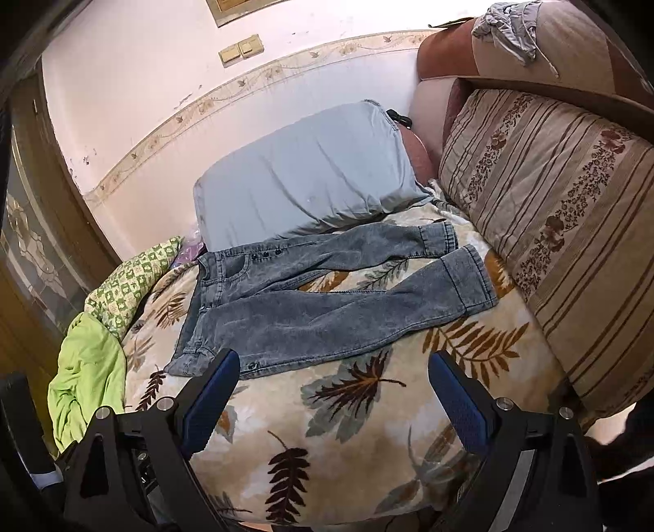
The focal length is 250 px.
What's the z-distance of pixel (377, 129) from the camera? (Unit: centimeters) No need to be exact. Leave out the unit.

67

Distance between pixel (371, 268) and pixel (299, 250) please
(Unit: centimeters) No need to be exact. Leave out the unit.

20

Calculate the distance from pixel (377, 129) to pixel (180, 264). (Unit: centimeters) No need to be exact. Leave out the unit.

85

